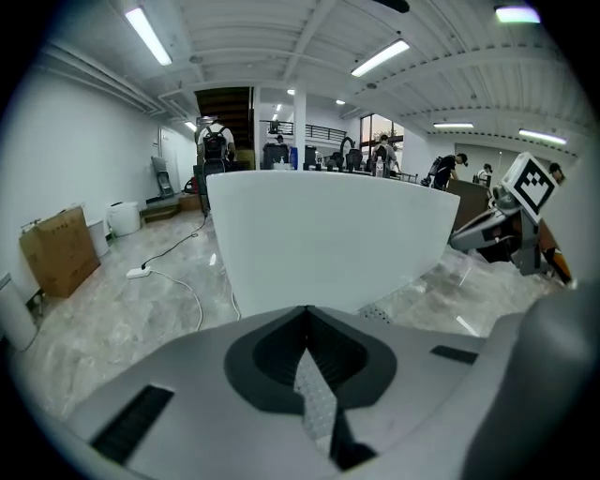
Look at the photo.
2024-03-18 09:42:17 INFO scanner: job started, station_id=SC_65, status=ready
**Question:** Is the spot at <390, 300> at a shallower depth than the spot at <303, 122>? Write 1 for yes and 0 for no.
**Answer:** 1

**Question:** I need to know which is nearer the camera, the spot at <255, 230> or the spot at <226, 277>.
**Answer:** the spot at <255, 230>

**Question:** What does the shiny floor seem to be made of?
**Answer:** Polished stone or glossy tile

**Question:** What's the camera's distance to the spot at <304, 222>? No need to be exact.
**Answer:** ~35 cm

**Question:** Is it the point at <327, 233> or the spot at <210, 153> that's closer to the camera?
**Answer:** the point at <327, 233>

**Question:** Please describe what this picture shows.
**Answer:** A wide fisheye view over a grey gripper shows a large white surface in a bright indoor workspace, with several people and equipment in the background and a black-and-white marker on a device at the right.

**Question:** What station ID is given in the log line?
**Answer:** The station ID is SC_65.

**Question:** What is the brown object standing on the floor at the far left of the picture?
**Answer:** It is a cardboard box.

